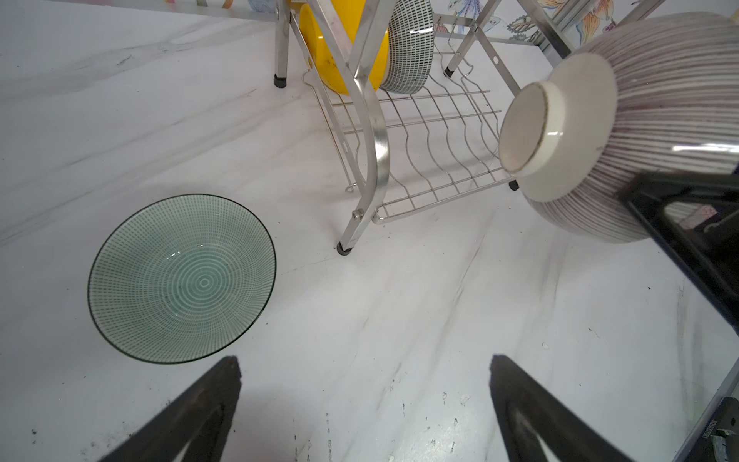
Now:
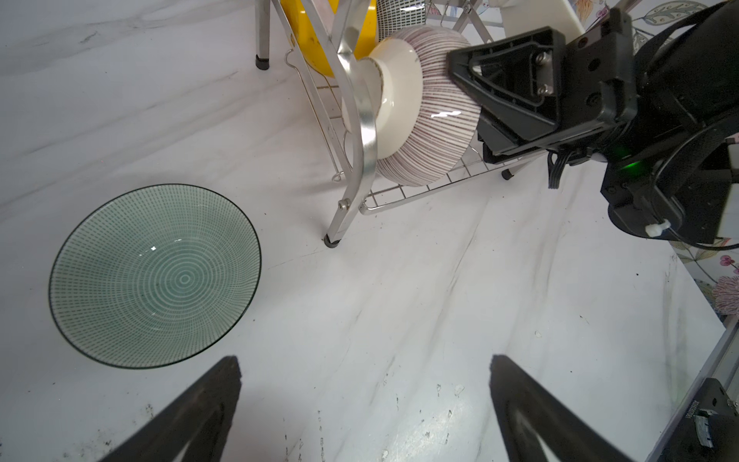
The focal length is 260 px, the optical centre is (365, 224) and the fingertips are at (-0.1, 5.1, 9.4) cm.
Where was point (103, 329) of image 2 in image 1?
[133, 327]
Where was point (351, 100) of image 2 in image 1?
[366, 119]
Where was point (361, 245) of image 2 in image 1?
[369, 254]
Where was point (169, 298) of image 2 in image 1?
[190, 300]
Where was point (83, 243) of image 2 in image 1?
[117, 247]
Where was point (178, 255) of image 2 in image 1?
[199, 260]
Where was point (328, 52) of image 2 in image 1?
[345, 75]
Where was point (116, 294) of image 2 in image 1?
[143, 295]
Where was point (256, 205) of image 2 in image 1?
[272, 214]
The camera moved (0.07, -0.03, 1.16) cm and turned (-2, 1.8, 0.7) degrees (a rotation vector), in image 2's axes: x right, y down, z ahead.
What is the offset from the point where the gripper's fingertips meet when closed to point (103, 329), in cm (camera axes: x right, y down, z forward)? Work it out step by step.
Match in image 1: (133, 327)
Lens distortion: small
Without the rotation = (133, 327) rotated by (2, -1.8, -0.7) degrees = (122, 322)
Parallax in x = 122 - 103 = 19 px
Pixels from centre = 122 - 365 = -243 px
Depth = (focal length * move right - pixels from centre * move ahead) / parallax = (260 * 0.07 - (-243) * 1.16) / 19 = (18.2 - (-281.88)) / 19 = 300.08 / 19 = 15.8 cm
Right of the camera: about -16.0 cm
Down from the camera: about 6.0 cm
Offset = (right, down, depth) - fingertips = (-16.0, 6.0, 15.8) - (-0.1, 5.1, 9.4) = (-15.9, 0.9, 6.4) cm
Would closing now pinch that exact spot? no
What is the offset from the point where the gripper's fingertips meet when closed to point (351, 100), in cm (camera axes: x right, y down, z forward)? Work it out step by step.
Match in image 1: (366, 119)
Lens distortion: small
Without the rotation = (366, 119) rotated by (2, -1.8, -0.7) degrees = (356, 108)
Parallax in y = 108 - 100 = 8 px, too small to triangulate
Estimated depth: about 15.4 cm
Right of the camera: about -0.8 cm
Down from the camera: about -6.9 cm
Offset = (right, down, depth) - fingertips = (-0.8, -6.9, 15.4) - (-0.1, 5.1, 9.4) = (-0.7, -12.0, 6.0) cm
Would closing now pinch that exact spot? no
